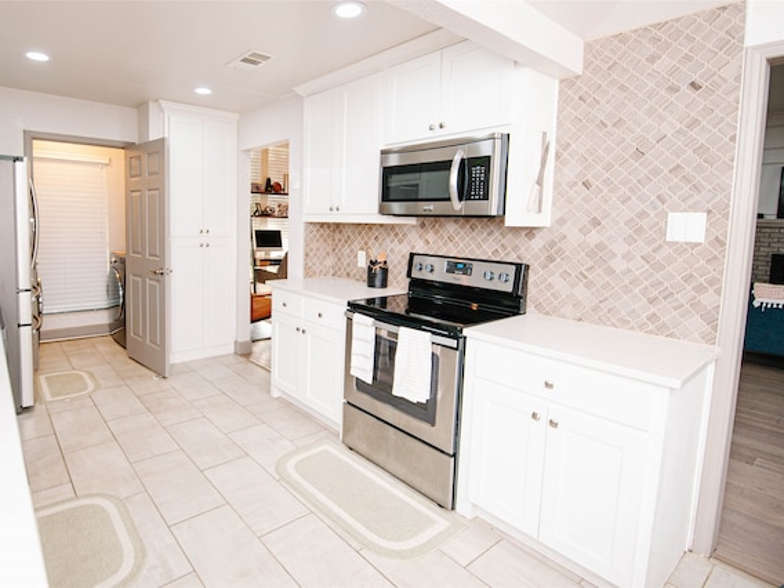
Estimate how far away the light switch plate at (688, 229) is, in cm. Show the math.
Edges: (665, 227), (706, 227)
Real size: about 17.0 cm
Size in pixels = 706 - 665 = 41 px
Focal length: about 510 px
Distance from the camera = focal length * real size / size in pixels = 510 * 17.0 / 41 = 211.5 cm
